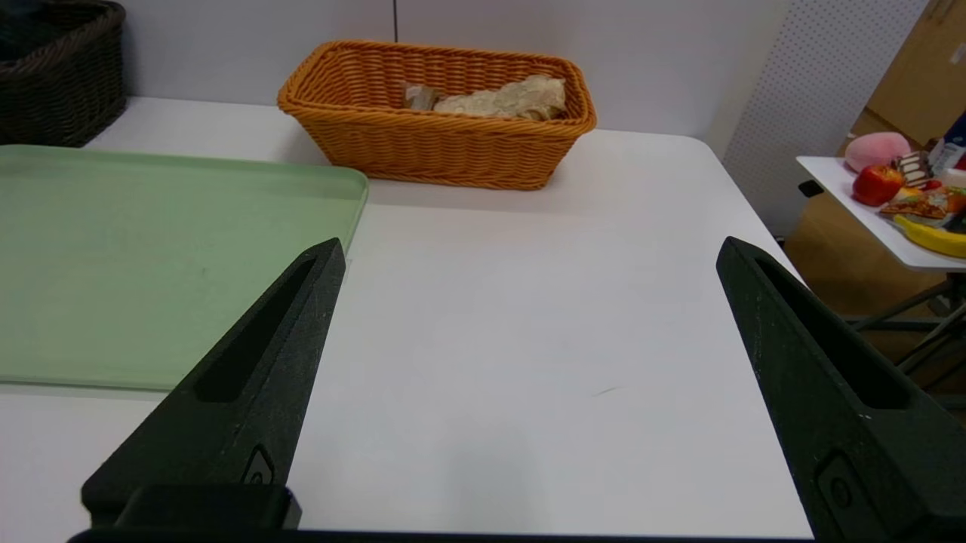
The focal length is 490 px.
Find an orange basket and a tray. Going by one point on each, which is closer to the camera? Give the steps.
Orange basket: pixel (438, 143), depth ≈ 45.1 cm
Tray: pixel (136, 249), depth ≈ 40.0 cm
Comparison: 40.0 < 45.1
Answer: tray
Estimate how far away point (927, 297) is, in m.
1.345
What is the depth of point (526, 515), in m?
0.268
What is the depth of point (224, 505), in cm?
6.0
